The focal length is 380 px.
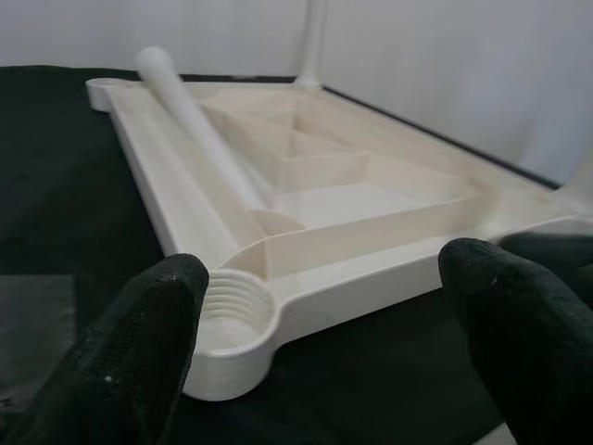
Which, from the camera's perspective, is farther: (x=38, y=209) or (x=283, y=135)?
(x=283, y=135)

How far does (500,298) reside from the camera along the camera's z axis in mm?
74

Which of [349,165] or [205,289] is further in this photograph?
[349,165]

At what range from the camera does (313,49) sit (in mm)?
594

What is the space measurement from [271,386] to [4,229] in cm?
20.2

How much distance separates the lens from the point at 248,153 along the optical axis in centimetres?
36.5

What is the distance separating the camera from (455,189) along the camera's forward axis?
35.5 cm

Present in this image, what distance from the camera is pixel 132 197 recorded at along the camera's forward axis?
29.0 centimetres

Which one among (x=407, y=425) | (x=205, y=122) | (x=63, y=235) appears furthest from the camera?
(x=205, y=122)

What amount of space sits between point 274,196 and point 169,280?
0.783 ft

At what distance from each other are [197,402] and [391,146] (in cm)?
34.5

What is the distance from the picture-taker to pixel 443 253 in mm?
100

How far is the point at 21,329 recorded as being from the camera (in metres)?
0.175

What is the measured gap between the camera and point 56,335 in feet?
0.577

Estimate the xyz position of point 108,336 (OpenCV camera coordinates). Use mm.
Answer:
(-33, 19, 64)

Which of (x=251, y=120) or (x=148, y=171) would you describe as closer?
(x=148, y=171)

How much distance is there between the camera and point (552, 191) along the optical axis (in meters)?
0.357

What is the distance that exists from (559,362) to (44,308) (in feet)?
0.699

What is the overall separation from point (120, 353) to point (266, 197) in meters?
0.248

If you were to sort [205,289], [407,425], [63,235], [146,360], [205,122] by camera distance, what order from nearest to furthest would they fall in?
1. [146,360]
2. [205,289]
3. [407,425]
4. [63,235]
5. [205,122]

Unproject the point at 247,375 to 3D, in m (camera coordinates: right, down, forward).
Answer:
(-0.021, 0.060, 0.151)

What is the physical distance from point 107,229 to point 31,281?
0.058 meters

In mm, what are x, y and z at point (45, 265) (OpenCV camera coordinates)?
(-146, 23, 215)
